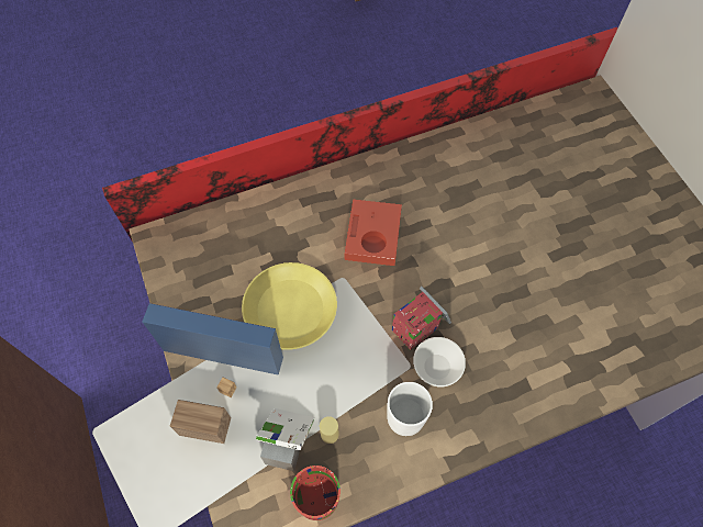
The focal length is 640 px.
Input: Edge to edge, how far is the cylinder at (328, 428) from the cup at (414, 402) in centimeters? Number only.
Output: 8.1
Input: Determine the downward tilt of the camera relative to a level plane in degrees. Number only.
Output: 62
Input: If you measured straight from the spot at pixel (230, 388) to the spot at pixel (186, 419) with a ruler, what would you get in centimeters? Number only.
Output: 9.2
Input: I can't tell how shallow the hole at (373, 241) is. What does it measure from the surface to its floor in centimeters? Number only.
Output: 1.8
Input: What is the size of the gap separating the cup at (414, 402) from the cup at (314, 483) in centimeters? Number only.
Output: 12.1
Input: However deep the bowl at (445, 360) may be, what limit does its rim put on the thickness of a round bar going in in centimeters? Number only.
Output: 8.4
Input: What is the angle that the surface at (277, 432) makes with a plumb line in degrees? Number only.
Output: 40
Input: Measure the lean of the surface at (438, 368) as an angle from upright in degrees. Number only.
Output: 90
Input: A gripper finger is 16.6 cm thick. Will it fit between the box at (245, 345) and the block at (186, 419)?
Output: no
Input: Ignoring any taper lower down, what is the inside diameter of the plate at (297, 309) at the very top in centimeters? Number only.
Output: 16.4
